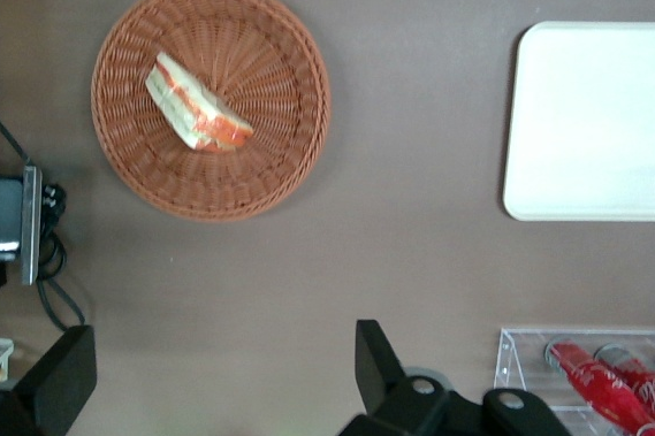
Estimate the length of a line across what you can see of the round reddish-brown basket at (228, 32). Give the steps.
Real size ≈ 29.1 cm
Opposite edges: (92, 100), (329, 100)
Size in the image = 329 - 92 = 237 px
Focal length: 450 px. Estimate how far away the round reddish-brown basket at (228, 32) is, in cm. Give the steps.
Distance from the camera = focal length × real size / size in the image = 450 × 29.1 / 237 = 55.3 cm
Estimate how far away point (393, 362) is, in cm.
11.8
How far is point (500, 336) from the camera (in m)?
0.666
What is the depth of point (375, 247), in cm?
64.0
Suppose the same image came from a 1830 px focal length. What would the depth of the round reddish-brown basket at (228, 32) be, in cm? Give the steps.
Distance from the camera = focal length × real size / size in the image = 1830 × 29.1 / 237 = 224.7 cm
